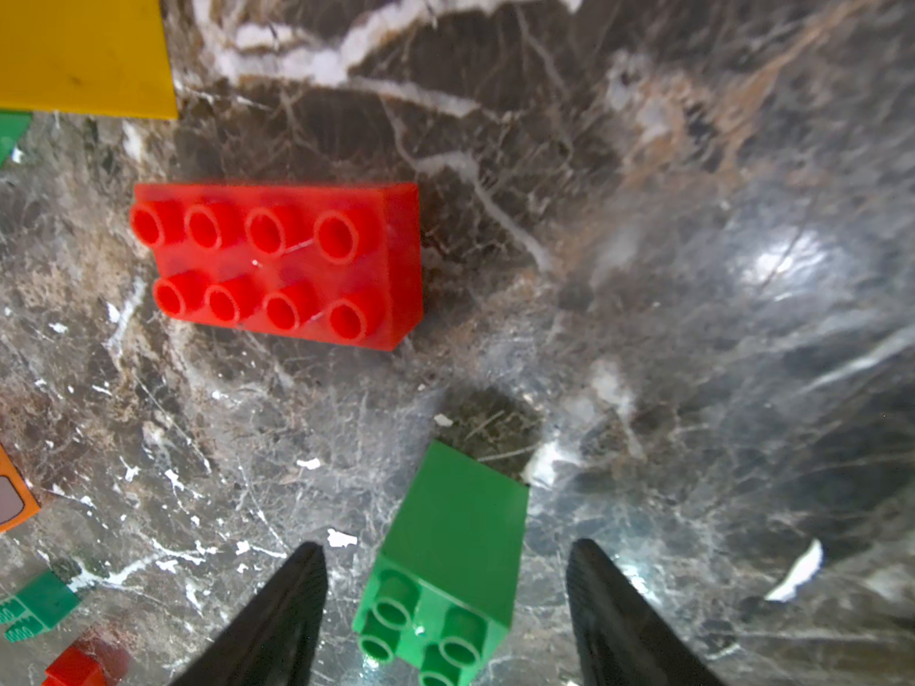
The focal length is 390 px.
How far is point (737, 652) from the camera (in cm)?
11.4
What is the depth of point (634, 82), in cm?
7.0
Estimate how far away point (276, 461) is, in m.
0.143
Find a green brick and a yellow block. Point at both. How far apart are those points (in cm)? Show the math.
Green brick: pixel (436, 608), depth ~ 8.4 cm
Yellow block: pixel (51, 55), depth ~ 7.8 cm
Difference in the image plane ~ 13.4 cm
Depth difference = 8.4 - 7.8 = 0.6 cm
Total distance = sqrt(difference in the image plane**2 + depth difference**2) = sqrt(13.4**2 + 0.6**2) = 13.4 cm
